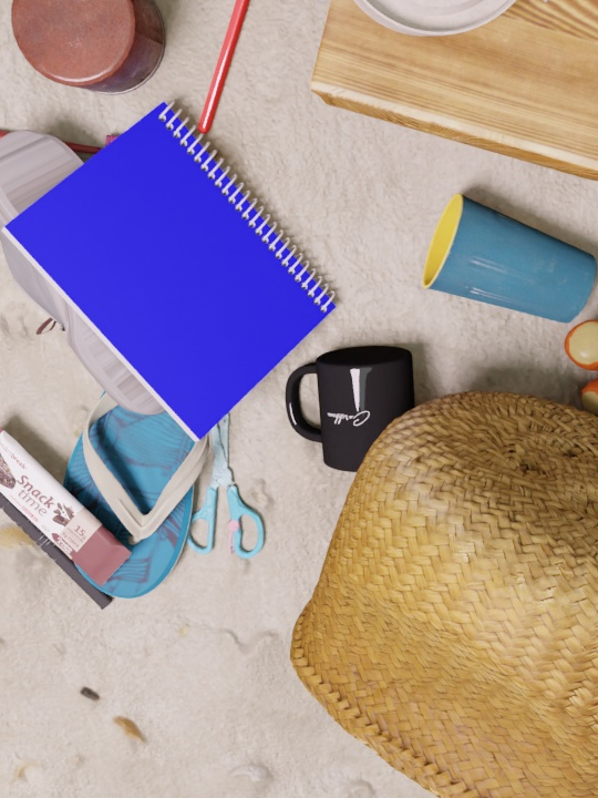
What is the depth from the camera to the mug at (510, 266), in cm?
80.5
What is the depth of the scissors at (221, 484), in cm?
88.8
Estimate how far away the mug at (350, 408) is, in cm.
83.8
